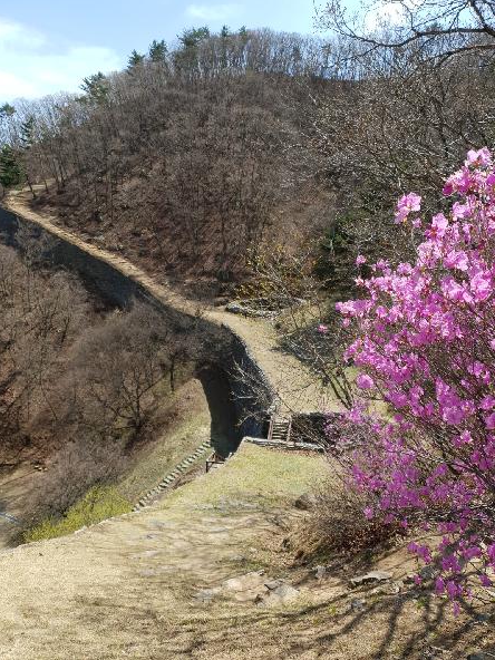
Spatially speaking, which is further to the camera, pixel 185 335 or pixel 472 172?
pixel 185 335

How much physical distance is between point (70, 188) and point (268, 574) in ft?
168

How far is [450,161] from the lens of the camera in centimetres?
659

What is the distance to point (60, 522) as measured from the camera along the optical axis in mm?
14851

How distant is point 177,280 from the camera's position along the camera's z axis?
37031 millimetres

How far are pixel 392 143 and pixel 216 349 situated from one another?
65.8ft

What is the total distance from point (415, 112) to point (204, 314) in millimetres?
22965

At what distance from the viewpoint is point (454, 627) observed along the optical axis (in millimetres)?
4031

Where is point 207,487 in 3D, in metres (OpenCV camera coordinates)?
(-0.82, 3.26, 10.70)

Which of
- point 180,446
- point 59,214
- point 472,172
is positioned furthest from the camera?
point 59,214

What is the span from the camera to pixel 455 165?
6469mm

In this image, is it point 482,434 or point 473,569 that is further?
point 473,569

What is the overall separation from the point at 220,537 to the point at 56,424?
22.2 meters

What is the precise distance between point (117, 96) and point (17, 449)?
172 ft

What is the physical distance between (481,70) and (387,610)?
8521mm

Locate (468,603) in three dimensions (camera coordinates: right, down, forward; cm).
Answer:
(185, 228, 432)

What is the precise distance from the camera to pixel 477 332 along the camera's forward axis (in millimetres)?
2934

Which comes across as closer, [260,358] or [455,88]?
[455,88]

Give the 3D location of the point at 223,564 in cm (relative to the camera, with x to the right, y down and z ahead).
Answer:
(-32, 314, 694)

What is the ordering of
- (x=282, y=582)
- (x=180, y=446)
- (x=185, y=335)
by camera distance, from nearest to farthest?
(x=282, y=582)
(x=180, y=446)
(x=185, y=335)

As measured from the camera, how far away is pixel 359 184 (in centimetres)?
1408

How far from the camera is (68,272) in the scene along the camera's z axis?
38718 millimetres

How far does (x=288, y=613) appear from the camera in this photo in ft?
16.1
